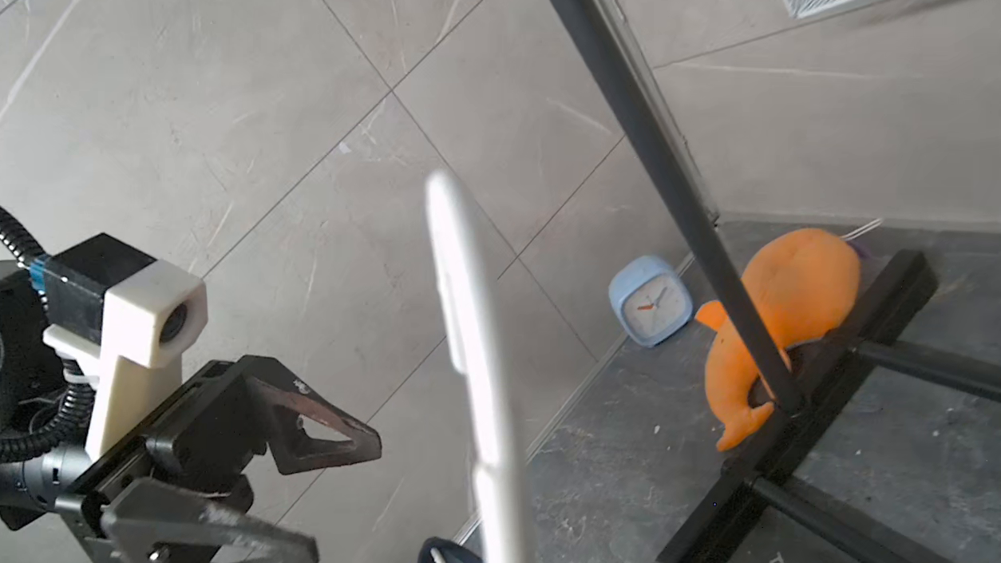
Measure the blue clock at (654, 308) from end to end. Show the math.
Real span ≈ 10.2 cm
Edge pixels: (626, 266), (671, 333)
Apparent span = √((671 - 626)² + (333 - 266)²) = 81 px
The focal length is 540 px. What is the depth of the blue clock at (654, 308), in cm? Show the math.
Depth = focal length · real span / apparent span = 540 · 10.2 / 81 = 68.0 cm
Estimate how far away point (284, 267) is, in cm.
61.8
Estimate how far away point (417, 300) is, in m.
0.70
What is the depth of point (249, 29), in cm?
55.2
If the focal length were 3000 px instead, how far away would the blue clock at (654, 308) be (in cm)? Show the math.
Depth = focal length · real span / apparent span = 3000 · 10.2 / 81 = 377.8 cm
